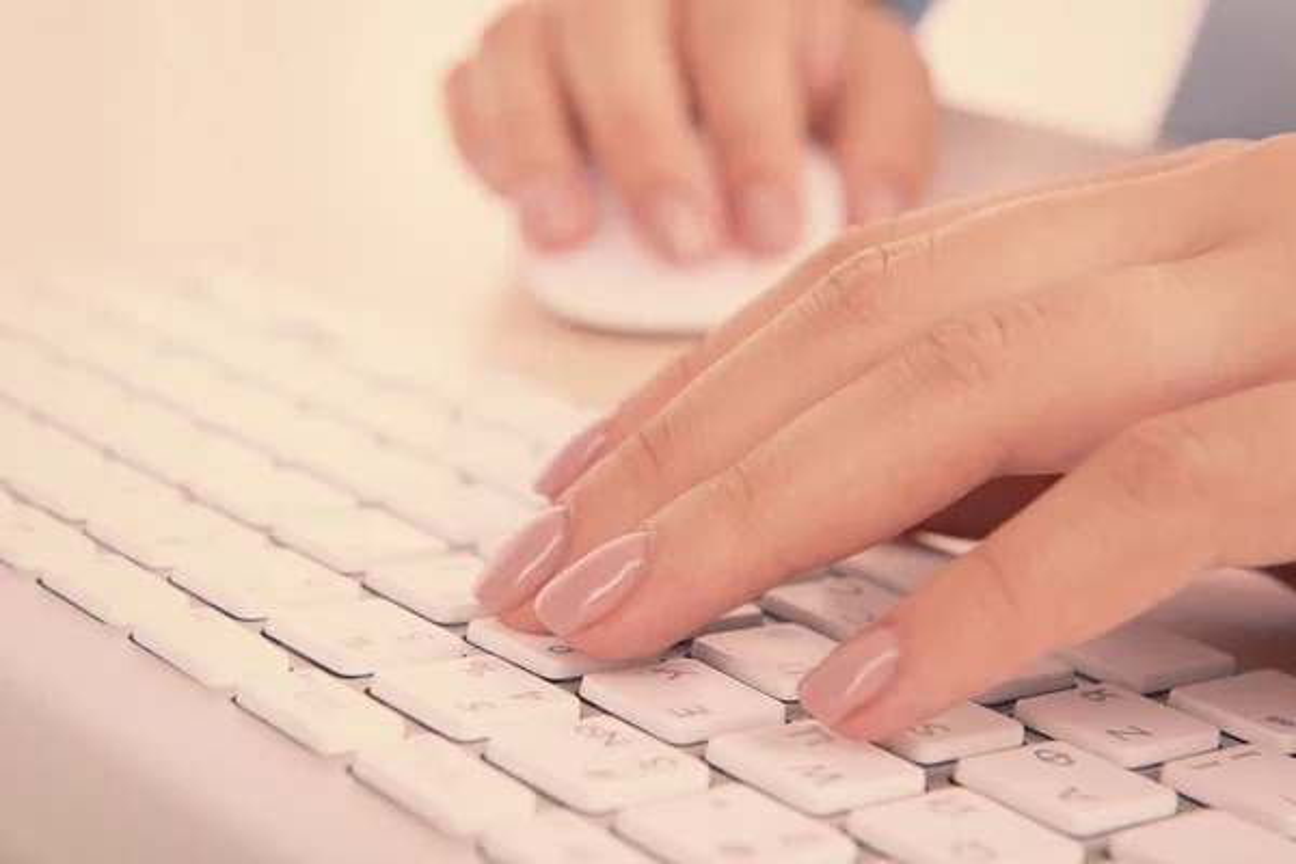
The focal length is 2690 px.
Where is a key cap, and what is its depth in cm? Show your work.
Pixel: (1068, 789)
Edge pixels: (957, 767), (1176, 808)
Size in the image = √((1176 − 957)² + (808 − 767)²) = 223 px
Physical size ≈ 1.8 cm
Distance from the camera = focal length × physical size ÷ size in the image = 2690 × 1.8 ÷ 223 = 21.7 cm
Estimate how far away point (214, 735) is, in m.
0.22
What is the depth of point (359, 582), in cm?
25.5
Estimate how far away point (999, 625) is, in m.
0.23
